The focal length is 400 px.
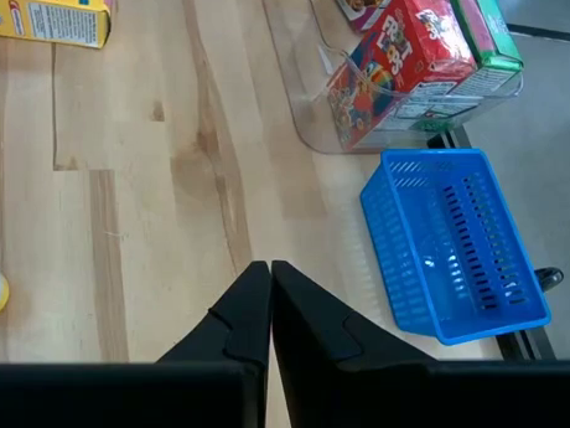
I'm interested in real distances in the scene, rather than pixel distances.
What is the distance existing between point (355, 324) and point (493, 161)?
77.87 inches

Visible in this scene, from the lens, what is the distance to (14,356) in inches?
9.16

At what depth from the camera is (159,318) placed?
0.905ft

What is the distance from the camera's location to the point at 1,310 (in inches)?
9.39

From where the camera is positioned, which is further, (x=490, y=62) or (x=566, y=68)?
(x=566, y=68)

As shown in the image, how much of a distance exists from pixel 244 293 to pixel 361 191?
0.308m

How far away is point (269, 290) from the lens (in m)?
0.086

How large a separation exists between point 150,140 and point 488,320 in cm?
31.7

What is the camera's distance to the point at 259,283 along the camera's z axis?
3.55 inches

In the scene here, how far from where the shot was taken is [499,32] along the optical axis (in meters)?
0.326

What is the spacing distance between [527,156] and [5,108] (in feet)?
6.896

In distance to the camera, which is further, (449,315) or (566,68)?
(566,68)

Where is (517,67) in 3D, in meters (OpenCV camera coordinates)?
(0.174, -0.110, 0.323)

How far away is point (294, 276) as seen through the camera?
95mm

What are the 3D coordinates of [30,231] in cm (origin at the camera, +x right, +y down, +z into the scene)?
(-17.7, 1.2, 26.2)

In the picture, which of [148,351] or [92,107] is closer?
[148,351]

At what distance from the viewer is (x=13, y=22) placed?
29.4cm

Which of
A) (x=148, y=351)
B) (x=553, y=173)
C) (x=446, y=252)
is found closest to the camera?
(x=148, y=351)

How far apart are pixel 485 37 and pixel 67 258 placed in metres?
0.345

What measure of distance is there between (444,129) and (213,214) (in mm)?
249

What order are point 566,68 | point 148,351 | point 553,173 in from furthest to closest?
point 566,68
point 553,173
point 148,351

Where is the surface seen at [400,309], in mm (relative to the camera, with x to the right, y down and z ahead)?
(93, 78, 340)

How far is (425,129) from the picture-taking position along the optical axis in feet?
1.325
